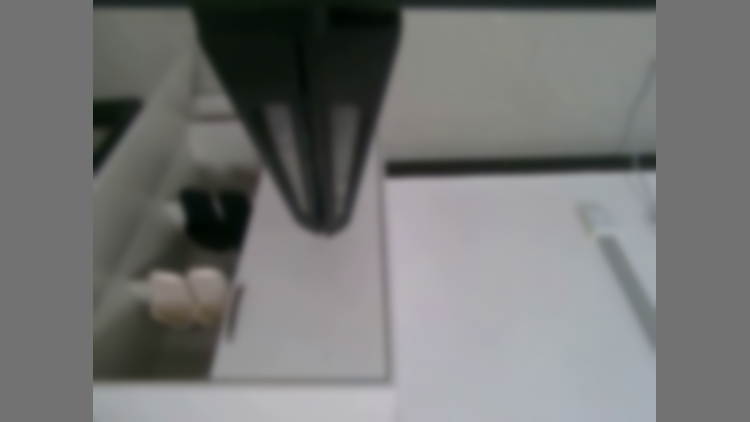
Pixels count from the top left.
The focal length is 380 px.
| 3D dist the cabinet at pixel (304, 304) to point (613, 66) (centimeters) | 101.4 |
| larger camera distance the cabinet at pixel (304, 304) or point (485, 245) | point (485, 245) |
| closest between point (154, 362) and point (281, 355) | point (281, 355) |
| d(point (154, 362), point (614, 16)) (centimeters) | 131.9 |
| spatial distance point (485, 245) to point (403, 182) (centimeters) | 31.7 |
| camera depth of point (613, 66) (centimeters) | 103.6 |
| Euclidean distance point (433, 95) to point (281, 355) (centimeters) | 81.2 |
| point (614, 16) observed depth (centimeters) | 90.2 |
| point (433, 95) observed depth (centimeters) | 108.0 |
